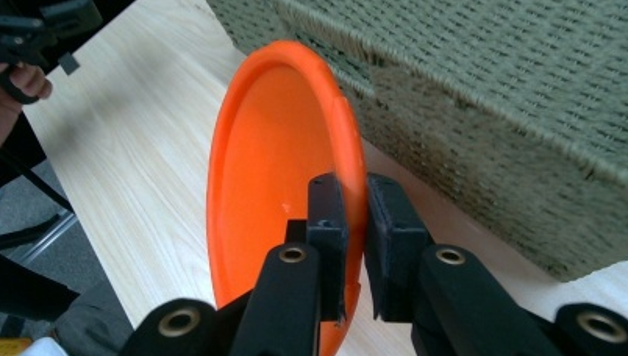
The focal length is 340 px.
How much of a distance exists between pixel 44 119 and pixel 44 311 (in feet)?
0.876

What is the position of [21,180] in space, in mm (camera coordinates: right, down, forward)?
(-1279, 10, 1483)

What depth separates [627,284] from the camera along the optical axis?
20.0 centimetres

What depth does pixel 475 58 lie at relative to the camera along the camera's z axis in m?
0.290

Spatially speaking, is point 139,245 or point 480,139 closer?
point 480,139

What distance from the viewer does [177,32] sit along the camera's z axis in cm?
44.0

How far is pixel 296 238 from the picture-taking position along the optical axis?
0.084 m

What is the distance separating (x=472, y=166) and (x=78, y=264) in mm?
1423

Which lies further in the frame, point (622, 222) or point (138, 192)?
point (138, 192)

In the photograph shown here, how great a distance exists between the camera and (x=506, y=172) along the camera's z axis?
168 mm

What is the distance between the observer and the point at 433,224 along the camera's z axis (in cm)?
24.8

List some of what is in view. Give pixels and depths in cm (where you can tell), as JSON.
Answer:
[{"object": "plate", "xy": [274, 152]}, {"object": "basket wall", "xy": [492, 105], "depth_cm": 14.3}]

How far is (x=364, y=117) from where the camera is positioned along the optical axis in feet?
0.841

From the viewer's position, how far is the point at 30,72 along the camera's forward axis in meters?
0.341

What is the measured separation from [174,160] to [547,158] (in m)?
0.320

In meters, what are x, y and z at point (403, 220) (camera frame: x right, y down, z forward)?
(0.020, 0.009, 0.075)

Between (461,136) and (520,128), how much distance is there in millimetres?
37

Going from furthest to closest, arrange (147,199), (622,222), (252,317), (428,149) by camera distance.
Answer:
(147,199), (428,149), (622,222), (252,317)
